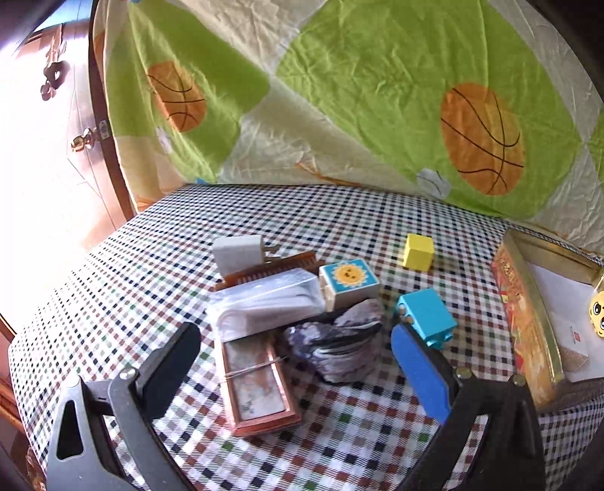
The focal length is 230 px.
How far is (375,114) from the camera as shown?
255 mm

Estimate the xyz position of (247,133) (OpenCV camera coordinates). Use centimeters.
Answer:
(-8.0, -20.7, 34.0)

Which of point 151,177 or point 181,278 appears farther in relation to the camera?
point 151,177

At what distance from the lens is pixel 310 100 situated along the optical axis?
0.922 feet

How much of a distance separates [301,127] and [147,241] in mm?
291

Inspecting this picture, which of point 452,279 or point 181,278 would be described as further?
point 181,278

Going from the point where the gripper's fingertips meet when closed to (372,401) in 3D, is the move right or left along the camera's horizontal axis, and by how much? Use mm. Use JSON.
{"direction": "right", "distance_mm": 49}

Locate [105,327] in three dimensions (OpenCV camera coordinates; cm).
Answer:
(-19.6, 7.1, 17.0)

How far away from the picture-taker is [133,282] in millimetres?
223

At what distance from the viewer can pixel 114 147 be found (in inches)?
16.74

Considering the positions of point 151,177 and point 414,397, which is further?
point 151,177

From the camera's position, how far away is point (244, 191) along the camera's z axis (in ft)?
1.301

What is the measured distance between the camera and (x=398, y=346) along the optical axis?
0.319 feet

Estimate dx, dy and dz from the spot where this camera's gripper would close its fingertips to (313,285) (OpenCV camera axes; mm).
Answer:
(13, -15, 39)

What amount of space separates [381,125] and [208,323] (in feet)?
1.038

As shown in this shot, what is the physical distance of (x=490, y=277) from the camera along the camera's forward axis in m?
0.190

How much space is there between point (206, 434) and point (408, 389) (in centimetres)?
13.4

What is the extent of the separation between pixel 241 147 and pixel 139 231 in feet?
0.746

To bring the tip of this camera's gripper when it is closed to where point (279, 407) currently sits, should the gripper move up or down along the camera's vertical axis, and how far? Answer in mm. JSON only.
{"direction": "down", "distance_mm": 48}

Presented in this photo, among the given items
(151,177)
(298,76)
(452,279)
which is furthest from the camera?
(151,177)

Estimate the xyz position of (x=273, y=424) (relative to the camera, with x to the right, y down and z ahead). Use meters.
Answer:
(-0.012, 0.092, 0.103)

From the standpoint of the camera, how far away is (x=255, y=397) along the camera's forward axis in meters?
0.115

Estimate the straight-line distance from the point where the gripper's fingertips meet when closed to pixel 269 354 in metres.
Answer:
0.032

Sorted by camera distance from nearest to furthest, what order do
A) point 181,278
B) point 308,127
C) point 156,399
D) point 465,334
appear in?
point 156,399
point 465,334
point 181,278
point 308,127

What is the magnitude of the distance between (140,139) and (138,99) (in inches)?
4.13

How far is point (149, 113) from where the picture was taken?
1.139 ft

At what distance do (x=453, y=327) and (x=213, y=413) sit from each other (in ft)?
0.550
